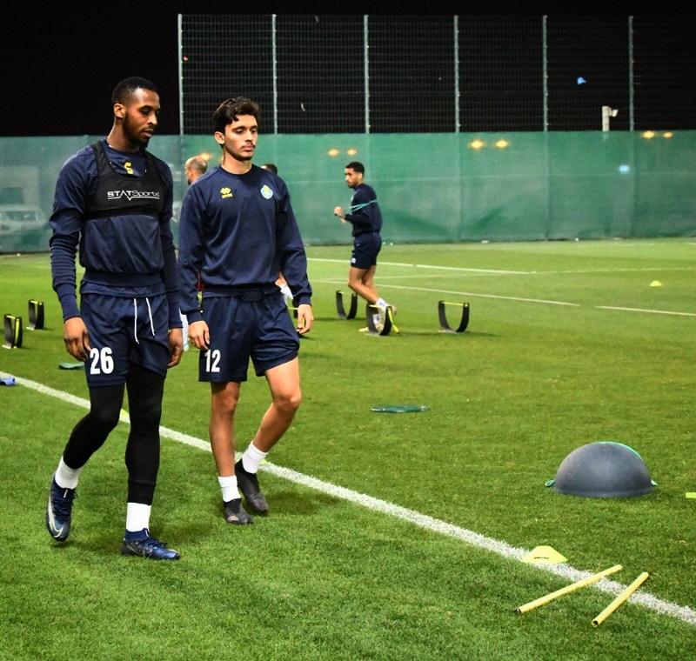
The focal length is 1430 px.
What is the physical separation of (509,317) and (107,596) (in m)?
13.0

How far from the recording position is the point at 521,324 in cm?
1730

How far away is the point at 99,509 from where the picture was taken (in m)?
7.34

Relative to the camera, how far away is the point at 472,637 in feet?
16.7

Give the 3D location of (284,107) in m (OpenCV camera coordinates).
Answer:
(-1.75, -6.12, 39.16)

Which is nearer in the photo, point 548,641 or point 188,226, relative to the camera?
point 548,641

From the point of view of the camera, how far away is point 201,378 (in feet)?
23.2

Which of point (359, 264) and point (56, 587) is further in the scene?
point (359, 264)

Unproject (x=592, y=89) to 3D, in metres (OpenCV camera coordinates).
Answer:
(7.14, -7.04, 41.62)

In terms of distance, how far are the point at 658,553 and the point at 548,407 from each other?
4415mm

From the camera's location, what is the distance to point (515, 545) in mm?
6422

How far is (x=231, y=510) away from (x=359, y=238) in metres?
11.5

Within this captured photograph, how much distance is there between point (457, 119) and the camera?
40844mm

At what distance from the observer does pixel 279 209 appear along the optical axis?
7.16 metres

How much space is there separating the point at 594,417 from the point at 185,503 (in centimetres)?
370

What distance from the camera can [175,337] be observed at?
6453mm

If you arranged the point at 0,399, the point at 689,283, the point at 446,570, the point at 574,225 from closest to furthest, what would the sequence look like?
1. the point at 446,570
2. the point at 0,399
3. the point at 689,283
4. the point at 574,225

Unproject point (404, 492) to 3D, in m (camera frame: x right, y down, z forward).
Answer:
(0.30, 0.87, 7.62)

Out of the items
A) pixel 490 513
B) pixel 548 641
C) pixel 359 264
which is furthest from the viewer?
pixel 359 264

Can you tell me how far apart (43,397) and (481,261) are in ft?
69.3

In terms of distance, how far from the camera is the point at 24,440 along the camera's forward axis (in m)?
9.38

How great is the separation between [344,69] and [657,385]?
94.2ft

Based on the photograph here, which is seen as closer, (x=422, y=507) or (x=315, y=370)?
(x=422, y=507)
